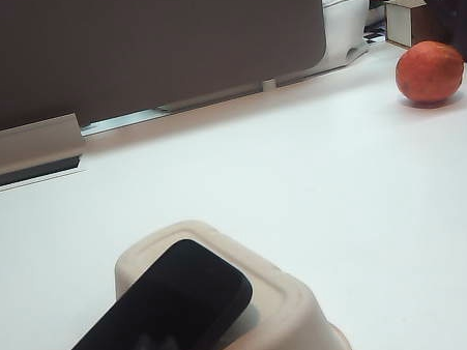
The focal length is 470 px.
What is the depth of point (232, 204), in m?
0.500
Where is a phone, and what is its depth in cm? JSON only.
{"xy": [191, 294], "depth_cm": 27.2}
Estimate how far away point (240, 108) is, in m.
0.786
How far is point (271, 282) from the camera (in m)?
0.296
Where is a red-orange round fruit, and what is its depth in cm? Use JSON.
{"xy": [430, 68], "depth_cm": 60.0}
